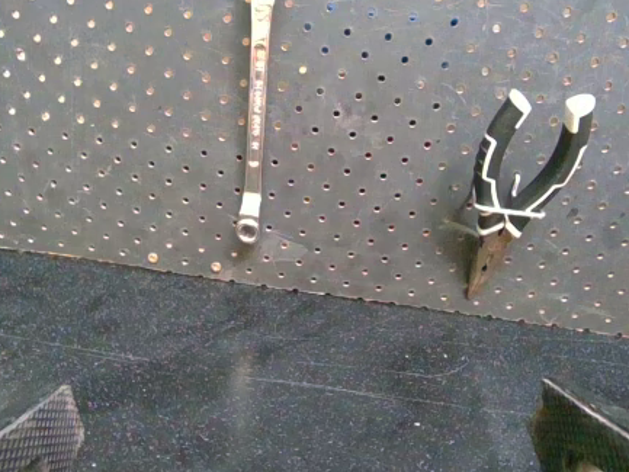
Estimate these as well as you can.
camera depth of the pegboard @ (57, 150): 34.2 centimeters
Euclidean distance the pegboard @ (57, 150) to the wrench @ (256, 106): 15.7 centimeters
camera depth of the spot at pixel (581, 302): 36.9 centimeters
the wrench @ (256, 106) depth (from camera): 31.3 centimeters
distant one of the spot at pixel (118, 418), the spot at pixel (266, 157): the spot at pixel (266, 157)
the spot at pixel (28, 12) distance from lens: 30.2 centimeters
the spot at pixel (269, 21) depth value: 28.3 centimeters
the spot at pixel (581, 302) ↔ the spot at pixel (28, 12) distance: 44.8 centimeters
